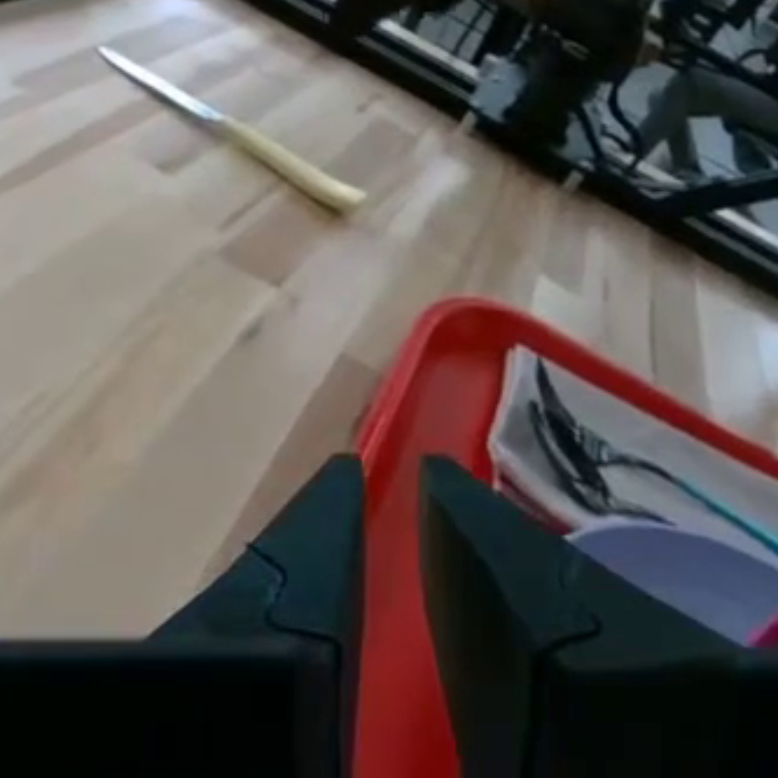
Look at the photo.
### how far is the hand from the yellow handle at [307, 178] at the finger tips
Approx. 15.5 inches.

